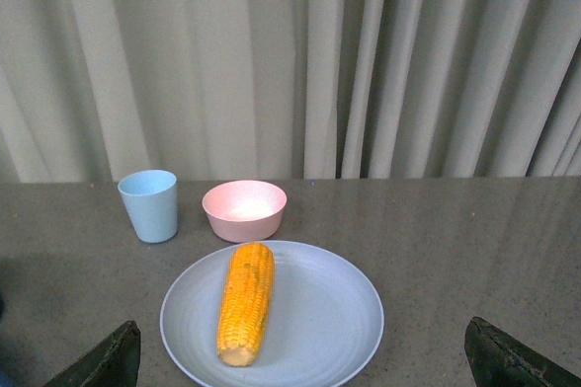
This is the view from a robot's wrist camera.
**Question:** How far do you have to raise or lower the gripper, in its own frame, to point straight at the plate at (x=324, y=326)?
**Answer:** down: 21 cm

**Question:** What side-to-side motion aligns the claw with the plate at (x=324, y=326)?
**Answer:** right: 5 cm

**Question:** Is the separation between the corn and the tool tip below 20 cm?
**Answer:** no

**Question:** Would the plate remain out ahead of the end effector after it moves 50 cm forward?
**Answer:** no

